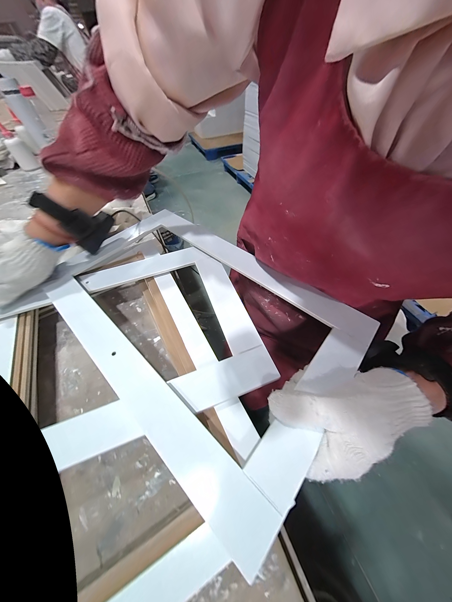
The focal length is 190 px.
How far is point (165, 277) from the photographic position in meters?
0.323

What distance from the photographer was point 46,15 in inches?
49.58

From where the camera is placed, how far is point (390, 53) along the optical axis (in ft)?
0.284

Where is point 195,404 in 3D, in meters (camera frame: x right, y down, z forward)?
(-0.032, 0.108, 0.199)

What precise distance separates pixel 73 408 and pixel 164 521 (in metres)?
0.174

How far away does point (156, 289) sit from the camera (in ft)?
1.013

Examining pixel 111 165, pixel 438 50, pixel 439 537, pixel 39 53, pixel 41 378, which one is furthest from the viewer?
pixel 39 53

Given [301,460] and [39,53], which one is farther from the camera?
[39,53]

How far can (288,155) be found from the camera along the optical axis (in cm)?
14.0

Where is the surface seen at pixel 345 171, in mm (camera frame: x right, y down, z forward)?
(73, -79, 116)

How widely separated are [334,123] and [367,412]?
206 millimetres

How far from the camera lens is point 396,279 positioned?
0.146m

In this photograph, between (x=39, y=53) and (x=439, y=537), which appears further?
(x=39, y=53)

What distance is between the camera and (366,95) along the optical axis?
96 millimetres

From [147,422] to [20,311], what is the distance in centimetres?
26.3

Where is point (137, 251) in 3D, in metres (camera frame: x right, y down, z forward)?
(-0.169, -0.094, 0.365)

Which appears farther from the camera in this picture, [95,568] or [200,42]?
[95,568]

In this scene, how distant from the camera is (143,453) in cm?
22.4

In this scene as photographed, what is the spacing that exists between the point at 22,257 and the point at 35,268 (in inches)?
0.67

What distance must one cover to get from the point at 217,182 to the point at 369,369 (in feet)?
8.008

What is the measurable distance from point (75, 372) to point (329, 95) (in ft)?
1.314

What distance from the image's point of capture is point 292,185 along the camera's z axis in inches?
5.74

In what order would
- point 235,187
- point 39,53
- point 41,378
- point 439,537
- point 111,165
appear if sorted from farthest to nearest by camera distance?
point 235,187 > point 39,53 > point 439,537 > point 41,378 > point 111,165
